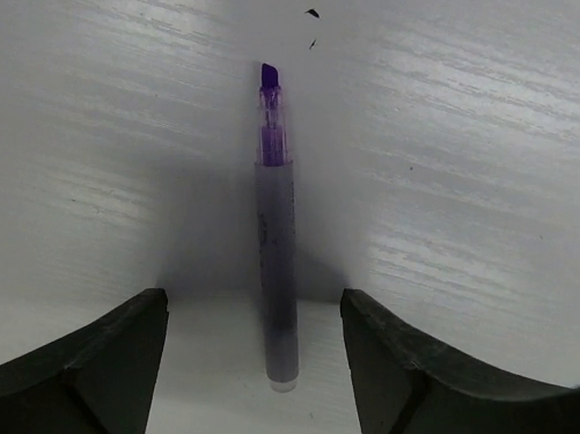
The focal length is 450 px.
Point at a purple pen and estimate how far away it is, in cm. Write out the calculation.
Position in the image: (273, 168)
Edge pixels: (258, 228), (294, 227)
Size in the image = sqrt((294 - 258)^2 + (228 - 227)^2) = 36 px
Actual size ≈ 1.1 cm
Depth = focal length * actual size / size in the image = 450 * 1.1 / 36 = 13.8 cm
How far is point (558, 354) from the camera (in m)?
0.162
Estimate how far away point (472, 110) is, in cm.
12.6
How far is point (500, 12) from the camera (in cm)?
11.5
